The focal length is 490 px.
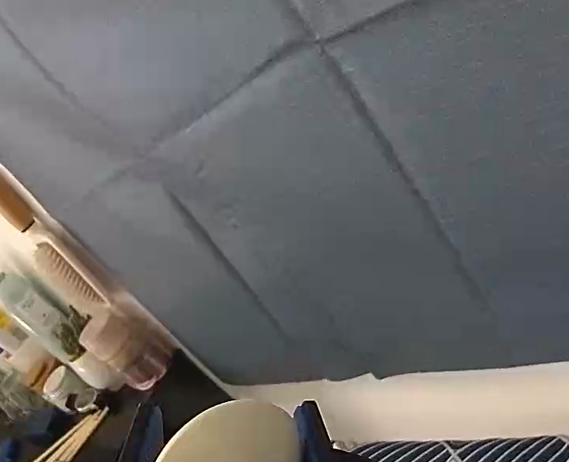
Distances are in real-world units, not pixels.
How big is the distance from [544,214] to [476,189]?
0.048 m

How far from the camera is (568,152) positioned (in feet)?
0.785

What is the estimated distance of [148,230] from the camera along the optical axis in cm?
44.7

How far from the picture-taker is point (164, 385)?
1.879 ft

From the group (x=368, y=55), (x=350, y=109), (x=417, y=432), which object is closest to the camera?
(x=368, y=55)

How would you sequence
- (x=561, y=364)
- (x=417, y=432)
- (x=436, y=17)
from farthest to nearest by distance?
(x=417, y=432), (x=561, y=364), (x=436, y=17)

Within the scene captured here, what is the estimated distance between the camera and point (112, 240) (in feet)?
1.578

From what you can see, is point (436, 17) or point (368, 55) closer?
point (436, 17)

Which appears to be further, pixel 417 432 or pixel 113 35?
pixel 417 432

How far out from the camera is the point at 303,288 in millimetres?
417

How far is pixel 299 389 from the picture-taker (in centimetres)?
52.7

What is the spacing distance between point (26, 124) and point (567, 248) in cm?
45.2

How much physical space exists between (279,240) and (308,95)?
137 mm

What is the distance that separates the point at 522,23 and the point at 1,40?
37.7 cm

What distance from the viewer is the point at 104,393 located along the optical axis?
0.597 meters

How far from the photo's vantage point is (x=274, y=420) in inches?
4.06

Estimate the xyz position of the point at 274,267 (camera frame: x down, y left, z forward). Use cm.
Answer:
(3.1, 0.9, 41.2)

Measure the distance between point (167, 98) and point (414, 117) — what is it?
0.549 feet

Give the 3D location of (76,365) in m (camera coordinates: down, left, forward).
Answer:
(0.176, 0.275, 0.585)

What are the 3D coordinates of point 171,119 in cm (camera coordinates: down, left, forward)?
(-8.2, 7.9, 33.9)

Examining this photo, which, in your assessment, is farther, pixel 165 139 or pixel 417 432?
pixel 417 432

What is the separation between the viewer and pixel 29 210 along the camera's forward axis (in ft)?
1.640

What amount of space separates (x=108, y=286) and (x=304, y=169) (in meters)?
0.325
